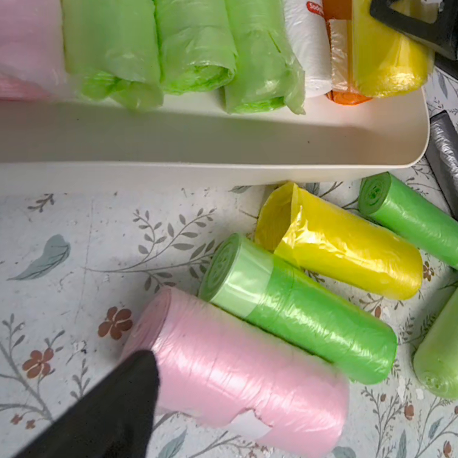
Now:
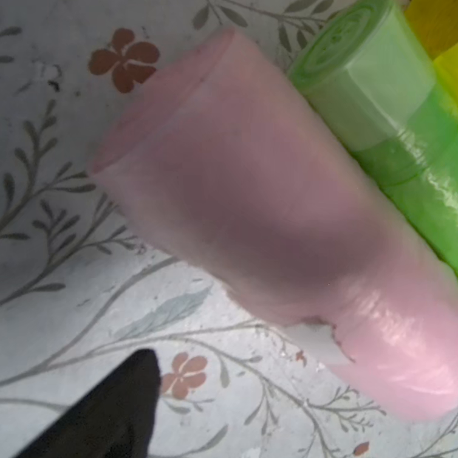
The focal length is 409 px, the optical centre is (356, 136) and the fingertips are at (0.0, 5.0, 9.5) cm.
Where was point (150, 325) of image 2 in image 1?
out of view
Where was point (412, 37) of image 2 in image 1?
[255, 251]
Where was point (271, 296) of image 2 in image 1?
[218, 409]
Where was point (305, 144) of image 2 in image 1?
[215, 326]
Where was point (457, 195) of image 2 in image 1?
[304, 316]
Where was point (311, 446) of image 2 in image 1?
out of view
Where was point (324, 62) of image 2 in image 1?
[216, 281]
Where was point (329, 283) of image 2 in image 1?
[245, 388]
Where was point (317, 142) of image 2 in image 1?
[222, 322]
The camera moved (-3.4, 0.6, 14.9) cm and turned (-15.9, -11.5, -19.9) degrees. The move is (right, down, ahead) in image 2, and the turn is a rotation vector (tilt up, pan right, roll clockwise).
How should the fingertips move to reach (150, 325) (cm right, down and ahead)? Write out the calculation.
Same point in image 1: out of view, so can't triangulate
Depth ≈ 12.6 cm
Right of the camera ≈ -6.3 cm
Down from the camera ≈ 5.5 cm
Offset = (right, down, depth) − fingertips = (-6.3, 5.5, 12.6) − (0.0, 5.0, 9.5) = (-6.3, 0.5, 3.1) cm
Between the fingers? no
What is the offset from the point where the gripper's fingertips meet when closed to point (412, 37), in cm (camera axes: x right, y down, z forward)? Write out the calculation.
Same point in image 1: (255, 251)
Lens distortion: small
Corrected for the turn = (255, 251) rotated by (15.9, 11.5, 19.9) degrees = (328, 110)
Parallax in x = 328 − 412 = -84 px
Pixels from centre = 328 − 356 = -28 px
Depth = (focal length × move right − pixels from centre × move ahead) ÷ parallax = (409 × (-3.4) − (-28) × 14.9) ÷ (-84) = (-1390.6 − (-417.2)) ÷ (-84) = -973.4 ÷ (-84) = 11.6 cm
Right of the camera ≈ 1.6 cm
Down from the camera ≈ -2.6 cm
Offset = (right, down, depth) − fingertips = (1.6, -2.6, 11.6) − (0.0, 5.0, 9.5) = (1.6, -7.6, 2.1) cm
Between the fingers? no
